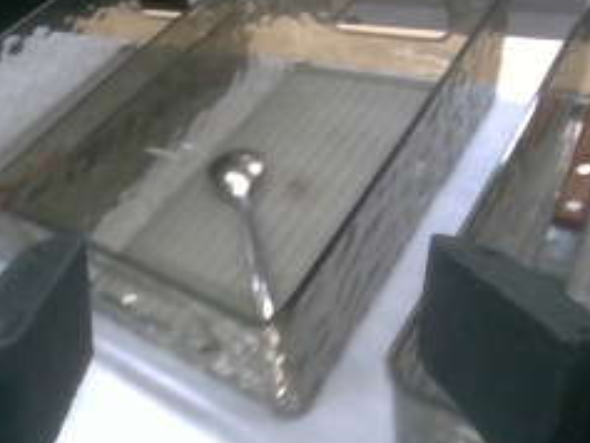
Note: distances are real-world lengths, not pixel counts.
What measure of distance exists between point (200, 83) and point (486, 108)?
181mm

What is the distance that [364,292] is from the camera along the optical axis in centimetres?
25.5

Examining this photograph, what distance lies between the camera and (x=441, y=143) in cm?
29.0

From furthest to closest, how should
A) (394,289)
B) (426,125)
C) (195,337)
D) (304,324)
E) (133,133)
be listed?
(133,133) → (394,289) → (426,125) → (195,337) → (304,324)

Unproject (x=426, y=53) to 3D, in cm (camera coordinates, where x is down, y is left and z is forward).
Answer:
(-11.2, -8.6, 38.1)

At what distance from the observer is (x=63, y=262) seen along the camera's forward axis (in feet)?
0.256

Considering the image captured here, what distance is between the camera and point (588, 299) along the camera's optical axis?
26.0cm

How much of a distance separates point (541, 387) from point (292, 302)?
11.5 centimetres

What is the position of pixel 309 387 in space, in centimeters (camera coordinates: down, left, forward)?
(7.0, -0.6, 23.1)

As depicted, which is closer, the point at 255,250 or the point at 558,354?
the point at 558,354

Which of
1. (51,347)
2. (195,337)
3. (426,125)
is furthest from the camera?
(426,125)

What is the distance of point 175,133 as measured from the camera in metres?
0.344

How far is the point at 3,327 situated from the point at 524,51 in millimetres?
413

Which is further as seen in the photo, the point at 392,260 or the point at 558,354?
the point at 392,260

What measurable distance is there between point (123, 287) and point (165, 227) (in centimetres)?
9.4

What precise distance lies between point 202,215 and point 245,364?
13.4 cm

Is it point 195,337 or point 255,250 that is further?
point 255,250

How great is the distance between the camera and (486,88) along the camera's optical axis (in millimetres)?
341

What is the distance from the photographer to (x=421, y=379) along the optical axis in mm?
165

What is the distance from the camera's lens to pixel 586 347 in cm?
7.0

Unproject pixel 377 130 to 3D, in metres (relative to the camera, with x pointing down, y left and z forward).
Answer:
(-0.059, -0.051, 0.365)

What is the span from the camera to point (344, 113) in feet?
1.254

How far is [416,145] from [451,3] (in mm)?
143
